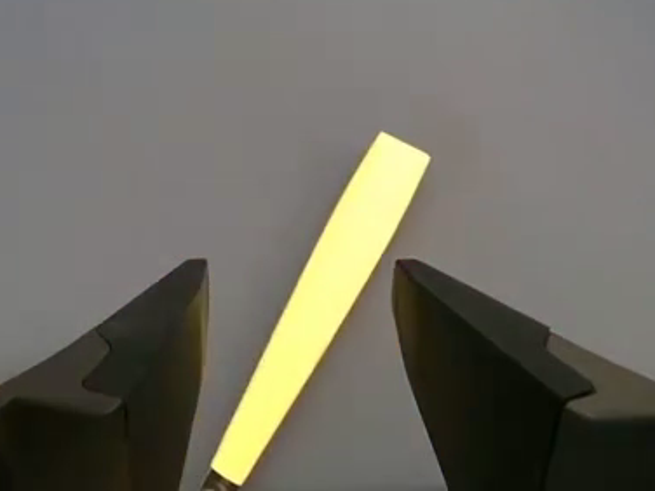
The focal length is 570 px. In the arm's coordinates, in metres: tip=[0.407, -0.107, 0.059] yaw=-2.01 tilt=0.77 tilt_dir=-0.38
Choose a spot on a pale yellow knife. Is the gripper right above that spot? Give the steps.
Pale yellow knife: at (316, 305)
Spot straight below the gripper: (294, 334)
Gap right in the picture: about 0.007 m
Gap up in the picture: about 0.009 m
Picture right, in the arm's axes = (cos(yaw), sin(yaw)) = (cos(-2.01), sin(-2.01)) = (-0.425, -0.905)
Picture up, in the arm's axes = (-sin(yaw), cos(yaw)) = (0.905, -0.425)
Move = gap right * picture right + gap up * picture up = 0.007 * (-0.425, -0.905) + 0.009 * (0.905, -0.425) = (0.005, -0.010) m
Target = tip + move = (0.407, -0.107) + (0.005, -0.010) = (0.412, -0.117) m
Distance to move = sqrt(0.005^2 + (-0.010)^2) = 0.011 m
Lined up (within 0.02 m)? 0.011 < 0.02, so yes
